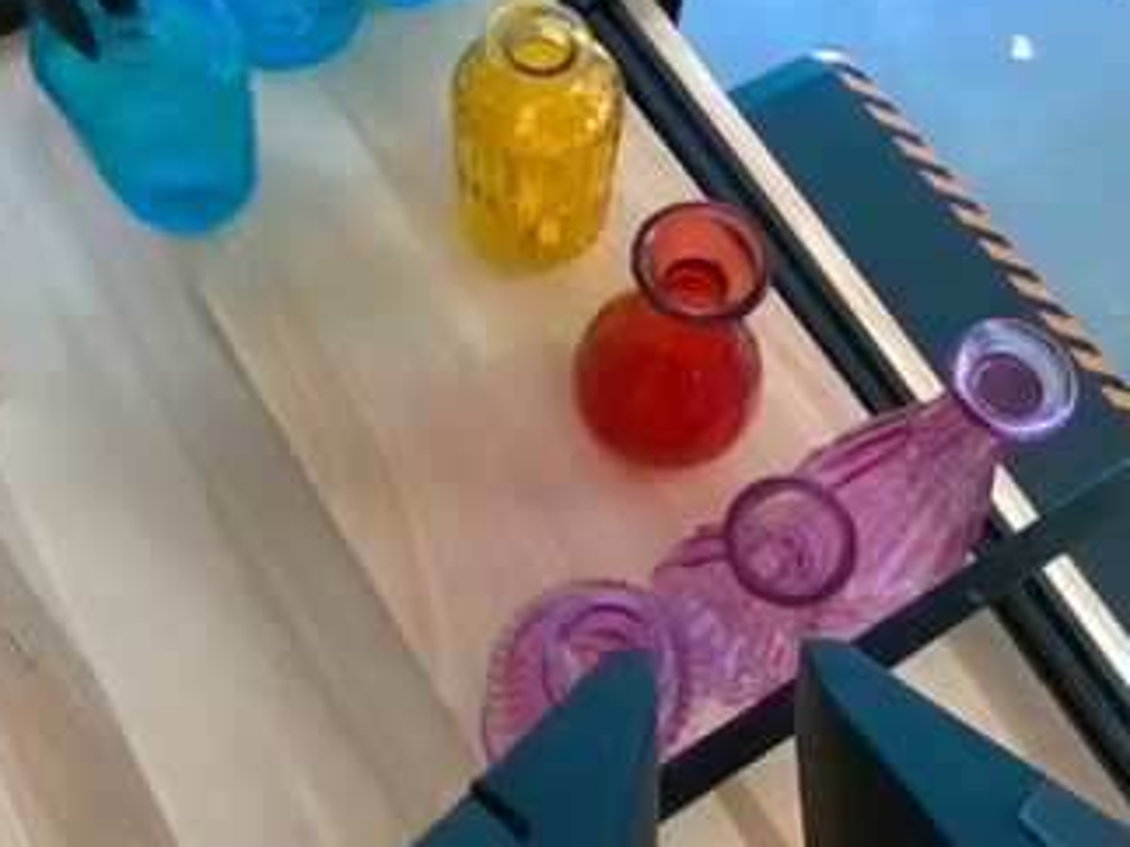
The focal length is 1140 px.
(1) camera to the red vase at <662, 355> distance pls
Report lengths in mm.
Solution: 376
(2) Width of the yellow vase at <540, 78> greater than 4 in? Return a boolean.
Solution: false
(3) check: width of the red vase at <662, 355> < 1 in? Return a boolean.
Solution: false
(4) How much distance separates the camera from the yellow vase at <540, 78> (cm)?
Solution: 37.6
